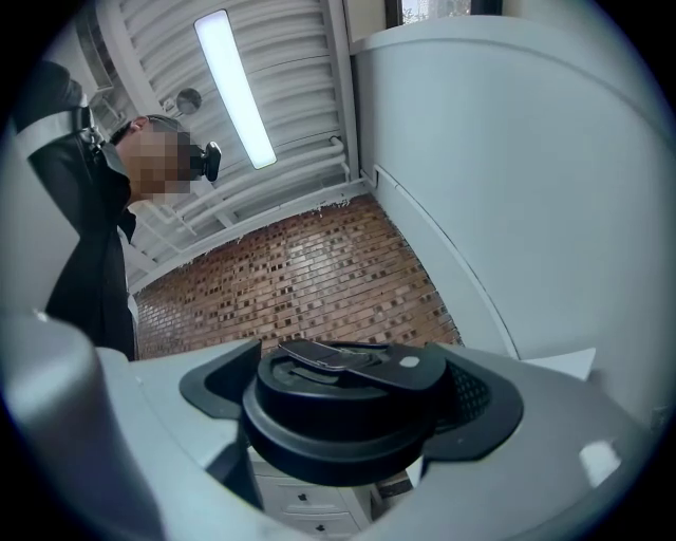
1. Guess how far pixel (424, 271) is from the lens. [cm] Use a full sentence.
Pixel (424, 271) has a depth from the camera of 112.6 centimeters.
2. Camera-to-pixel (424, 183) range in cm? Use a full sentence.
From where the picture was taken, pixel (424, 183) is about 79.0 centimeters away.
3. Give the depth of pixel (339, 215) relative to the camera. [cm] Use a full sentence.
The distance from the camera to pixel (339, 215) comes out to 149.7 centimeters.
4. How far from the camera would you say pixel (397, 302) is in cm? Use a full sentence.
The depth of pixel (397, 302) is 104.2 centimeters.
